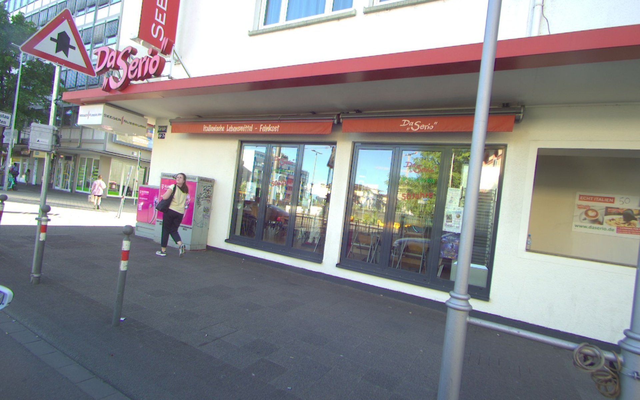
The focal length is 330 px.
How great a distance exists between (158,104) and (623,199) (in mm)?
9842

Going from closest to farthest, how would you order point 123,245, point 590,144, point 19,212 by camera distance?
1. point 590,144
2. point 123,245
3. point 19,212

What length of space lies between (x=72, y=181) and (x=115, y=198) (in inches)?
158

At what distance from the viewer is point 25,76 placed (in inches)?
883

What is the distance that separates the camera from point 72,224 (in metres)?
10.1

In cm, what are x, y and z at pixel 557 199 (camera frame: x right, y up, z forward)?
(463, 17, 646)

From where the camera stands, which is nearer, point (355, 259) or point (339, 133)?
point (339, 133)

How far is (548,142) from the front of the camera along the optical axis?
4.87 metres

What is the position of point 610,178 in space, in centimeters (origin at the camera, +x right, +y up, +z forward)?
(535, 54, 608)

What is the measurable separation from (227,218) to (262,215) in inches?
40.7

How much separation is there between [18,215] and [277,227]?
26.8 feet

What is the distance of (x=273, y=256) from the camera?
7.19 meters

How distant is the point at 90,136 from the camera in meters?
25.5

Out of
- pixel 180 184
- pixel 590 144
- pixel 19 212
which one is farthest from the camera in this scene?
pixel 19 212

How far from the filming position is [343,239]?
648 cm

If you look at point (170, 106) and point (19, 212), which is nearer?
point (170, 106)

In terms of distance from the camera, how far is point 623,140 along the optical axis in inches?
176

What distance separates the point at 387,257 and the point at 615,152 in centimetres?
362

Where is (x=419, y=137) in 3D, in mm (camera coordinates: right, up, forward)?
(1741, 1208, 5813)

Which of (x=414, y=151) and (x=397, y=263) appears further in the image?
(x=397, y=263)

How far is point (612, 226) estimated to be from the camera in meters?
6.02

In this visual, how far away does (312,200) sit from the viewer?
59.6ft

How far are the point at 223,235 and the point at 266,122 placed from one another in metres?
2.84
